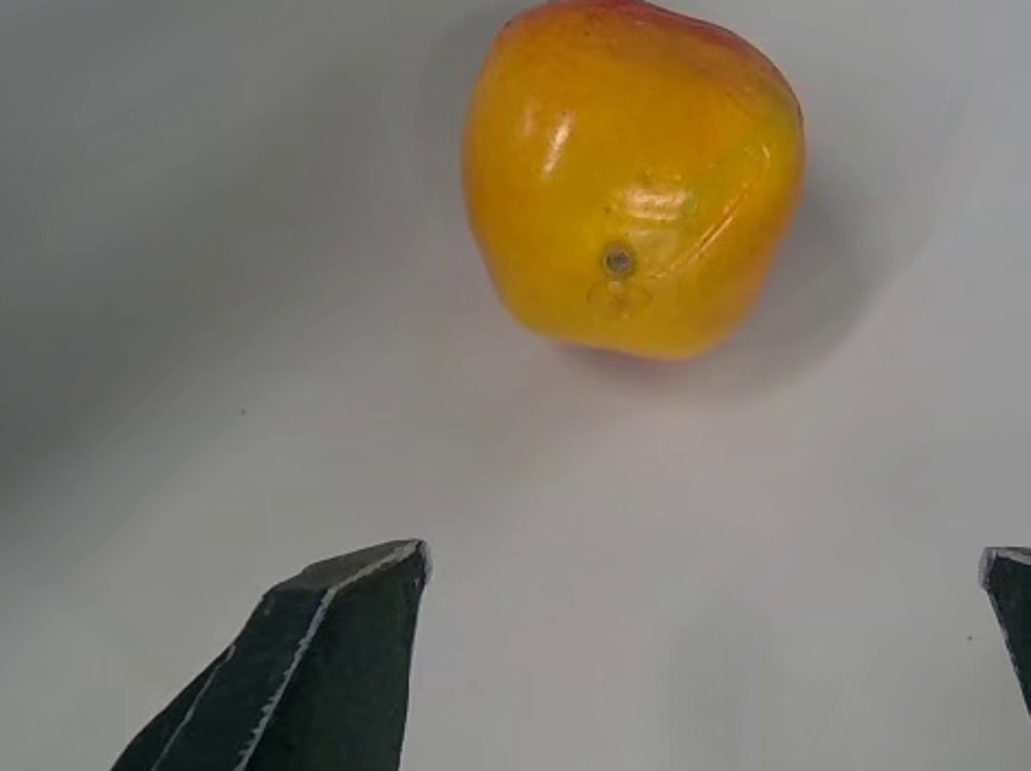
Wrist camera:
Question: Would a 10 cm slot accommodate the rounder mango widthwise? Yes or no?
Answer: Yes

Question: Estimate how far from the lens the rounder mango is. Tell me briefly.
Answer: Maybe 14.9 cm.

